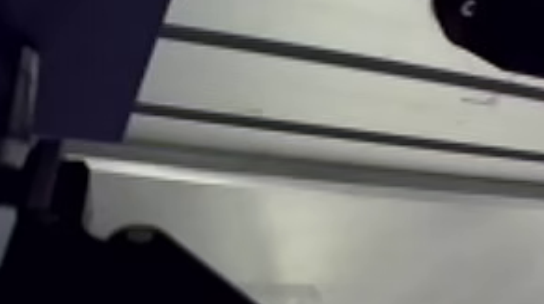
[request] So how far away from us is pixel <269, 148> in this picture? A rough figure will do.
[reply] About 36 cm from the camera.
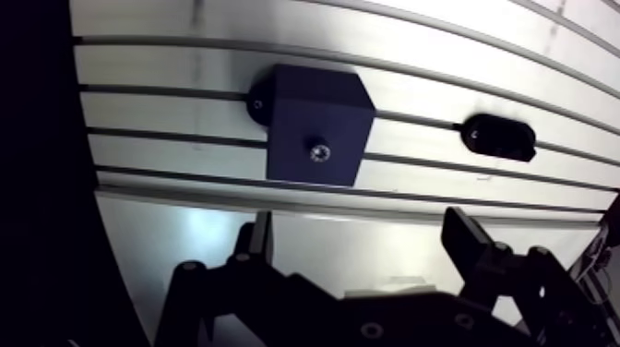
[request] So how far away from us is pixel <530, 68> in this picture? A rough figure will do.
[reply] About 30 cm from the camera.
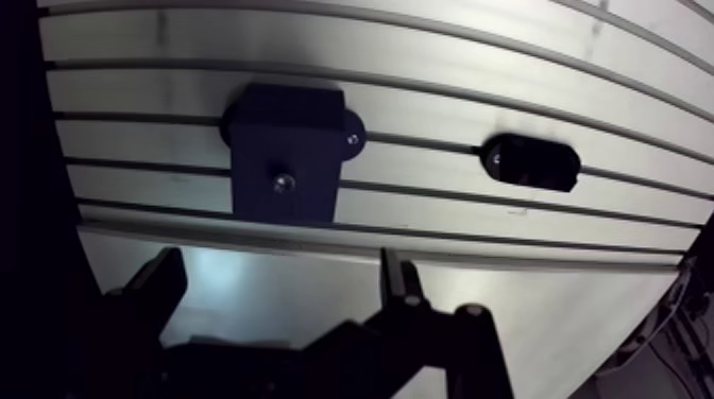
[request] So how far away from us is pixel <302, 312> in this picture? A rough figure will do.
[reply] About 46 cm from the camera.
